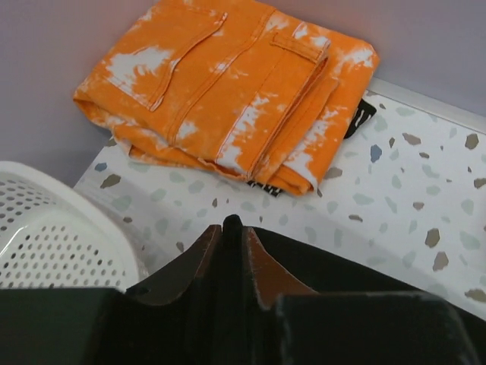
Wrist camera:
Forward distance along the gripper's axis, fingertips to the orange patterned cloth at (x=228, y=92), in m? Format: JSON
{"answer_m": 0.200}
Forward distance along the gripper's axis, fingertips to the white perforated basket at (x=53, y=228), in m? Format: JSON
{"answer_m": 0.108}
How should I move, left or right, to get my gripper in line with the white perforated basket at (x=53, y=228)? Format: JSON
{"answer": "left"}
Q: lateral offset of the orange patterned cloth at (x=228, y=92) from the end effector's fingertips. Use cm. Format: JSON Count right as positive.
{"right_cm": -1.1}
